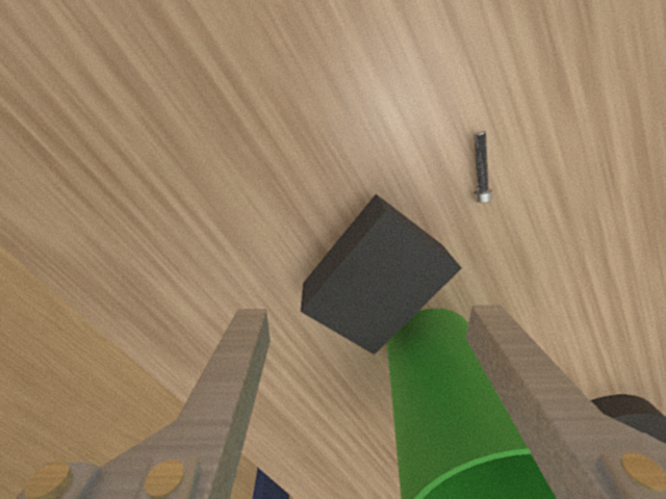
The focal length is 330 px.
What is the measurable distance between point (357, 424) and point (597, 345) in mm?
181

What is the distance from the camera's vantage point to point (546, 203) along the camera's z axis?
0.600 feet

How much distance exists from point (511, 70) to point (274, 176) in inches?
4.92

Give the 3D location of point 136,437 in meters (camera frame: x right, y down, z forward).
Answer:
(-0.766, 0.733, 1.278)

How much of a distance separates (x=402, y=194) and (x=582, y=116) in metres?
0.10

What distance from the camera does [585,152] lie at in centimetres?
17.2

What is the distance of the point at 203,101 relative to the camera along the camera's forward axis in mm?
155

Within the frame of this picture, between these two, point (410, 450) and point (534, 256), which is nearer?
point (410, 450)

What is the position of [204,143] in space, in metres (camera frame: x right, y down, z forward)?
(-0.064, -0.053, 0.163)

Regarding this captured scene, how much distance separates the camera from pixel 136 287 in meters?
0.20

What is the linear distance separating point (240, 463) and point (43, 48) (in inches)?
62.61

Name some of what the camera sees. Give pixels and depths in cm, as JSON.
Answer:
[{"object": "bolt", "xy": [482, 169], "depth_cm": 16.7}, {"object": "cup", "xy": [453, 418], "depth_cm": 13.2}, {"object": "block", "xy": [376, 277], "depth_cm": 16.4}]

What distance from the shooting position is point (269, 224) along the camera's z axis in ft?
0.60

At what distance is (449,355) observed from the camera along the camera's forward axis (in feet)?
0.54

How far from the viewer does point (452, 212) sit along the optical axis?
0.18 metres

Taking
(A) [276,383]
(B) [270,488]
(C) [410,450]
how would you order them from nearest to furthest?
(C) [410,450] < (A) [276,383] < (B) [270,488]

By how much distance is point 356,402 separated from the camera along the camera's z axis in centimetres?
24.3
